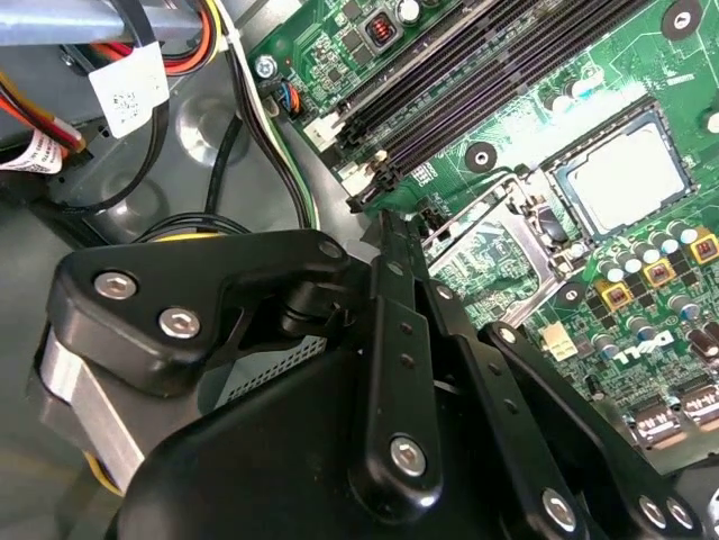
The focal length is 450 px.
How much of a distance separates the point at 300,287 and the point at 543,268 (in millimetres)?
118

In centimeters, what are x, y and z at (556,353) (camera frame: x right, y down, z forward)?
(8.7, 3.8, 19.5)

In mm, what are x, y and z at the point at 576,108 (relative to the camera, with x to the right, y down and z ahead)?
(79, -57, 160)

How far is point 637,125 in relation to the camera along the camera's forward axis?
15.7 cm

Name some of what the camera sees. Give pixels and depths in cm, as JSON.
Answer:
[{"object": "cpu", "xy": [625, 174], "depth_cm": 16.2}]

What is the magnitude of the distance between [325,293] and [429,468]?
5.4cm

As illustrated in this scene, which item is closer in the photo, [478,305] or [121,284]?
[121,284]

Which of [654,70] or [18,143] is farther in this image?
[654,70]

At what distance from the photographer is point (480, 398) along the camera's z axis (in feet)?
0.280

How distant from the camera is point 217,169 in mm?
184

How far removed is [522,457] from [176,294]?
0.065m

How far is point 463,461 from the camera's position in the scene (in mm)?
77

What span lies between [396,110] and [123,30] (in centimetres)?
9.1

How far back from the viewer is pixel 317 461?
6.5 centimetres

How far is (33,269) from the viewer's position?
0.173m

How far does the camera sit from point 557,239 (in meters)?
0.182

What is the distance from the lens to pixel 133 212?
0.201m

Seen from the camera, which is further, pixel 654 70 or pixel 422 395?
pixel 654 70
